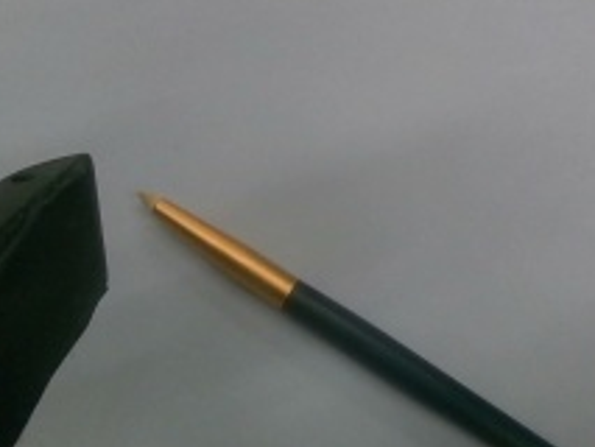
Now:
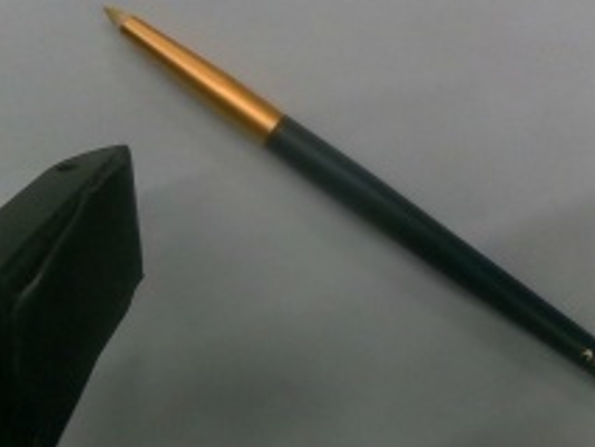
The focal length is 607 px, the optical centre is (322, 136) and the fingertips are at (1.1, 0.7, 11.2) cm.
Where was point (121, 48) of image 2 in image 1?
[153, 228]
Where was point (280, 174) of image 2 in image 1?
[297, 335]
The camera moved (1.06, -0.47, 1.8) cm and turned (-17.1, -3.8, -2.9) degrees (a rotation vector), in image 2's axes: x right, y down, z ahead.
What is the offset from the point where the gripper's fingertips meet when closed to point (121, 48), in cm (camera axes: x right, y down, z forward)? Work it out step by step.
In image 1: (153, 228)
Lens distortion: small
Without the rotation = (153, 228) rotated by (17.1, 3.8, 2.9) degrees = (196, 38)
Shift in x = 196 - 121 = 75 px
Pixels from centre = 196 - 322 = -126 px
Depth = (focal length * move right - pixels from centre * move ahead) / shift = (607 * 1.06 - (-126) * 1.8) / 75 = (643.42 - (-226.8)) / 75 = 870.22 / 75 = 11.6 cm
Right of the camera = (x - centre x) * depth / focal length = (121 - 322) * 11.6 / 607 = -3.8 cm
Down from the camera = (y - centre y) * depth / focal length = (48 - 136) * 11.6 / 607 = -1.7 cm
From the fingertips = (right, down, depth) - fingertips = (-3.8, -1.7, 11.6) - (1.1, 0.7, 11.2) = (-4.9, -2.4, 0.4) cm
Between the fingers? no
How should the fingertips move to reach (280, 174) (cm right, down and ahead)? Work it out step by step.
In image 1: (297, 335)
Lens distortion: small
Without the rotation = (297, 335) rotated by (17.1, 3.8, 2.9) degrees = (333, 147)
Shift in x = 333 - 280 = 53 px
Pixels from centre = 333 - 322 = 11 px
Depth = (focal length * move right - pixels from centre * move ahead) / shift = (607 * 1.06 - 11 * 1.8) / 53 = (643.42 - 19.8) / 53 = 623.62 / 53 = 11.8 cm
Right of the camera = (x - centre x) * depth / focal length = (280 - 322) * 11.8 / 607 = -0.8 cm
Down from the camera = (y - centre y) * depth / focal length = (174 - 136) * 11.8 / 607 = 0.7 cm
From the fingertips = (right, down, depth) - fingertips = (-0.8, 0.7, 11.8) - (1.1, 0.7, 11.2) = (-1.9, 0.0, 0.6) cm
Between the fingers? yes
